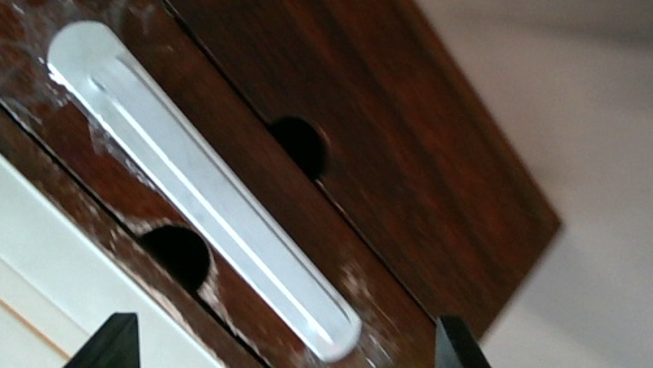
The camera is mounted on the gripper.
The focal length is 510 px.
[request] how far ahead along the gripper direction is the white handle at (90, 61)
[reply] approx. 7.0 centimeters
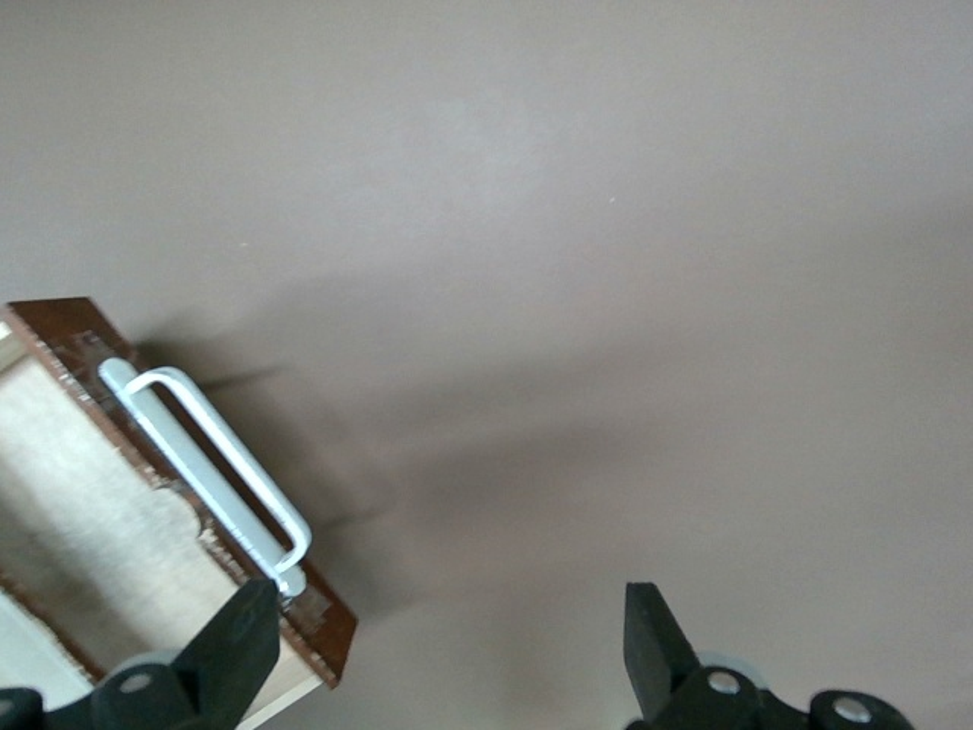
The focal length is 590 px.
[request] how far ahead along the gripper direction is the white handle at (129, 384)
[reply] approx. 23.3 centimeters
